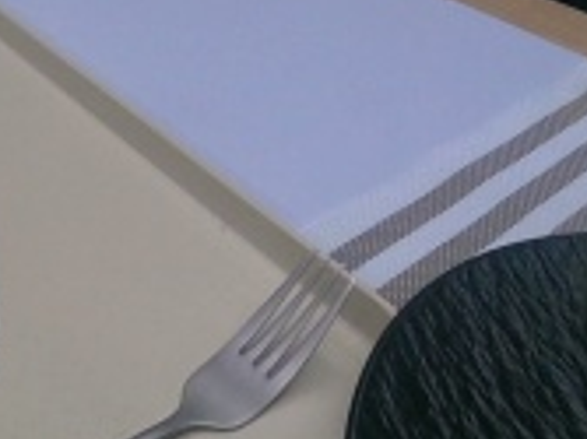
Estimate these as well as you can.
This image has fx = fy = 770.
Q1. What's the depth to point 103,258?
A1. 267 millimetres

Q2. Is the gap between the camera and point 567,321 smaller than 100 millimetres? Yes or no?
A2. No

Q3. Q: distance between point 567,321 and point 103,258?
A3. 154 millimetres

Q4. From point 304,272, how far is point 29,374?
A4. 95 millimetres

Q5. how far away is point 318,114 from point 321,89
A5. 22 millimetres

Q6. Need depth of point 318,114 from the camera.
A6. 356 millimetres

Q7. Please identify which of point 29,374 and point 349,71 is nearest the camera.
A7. Point 29,374

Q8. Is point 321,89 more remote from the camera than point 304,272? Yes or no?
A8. Yes

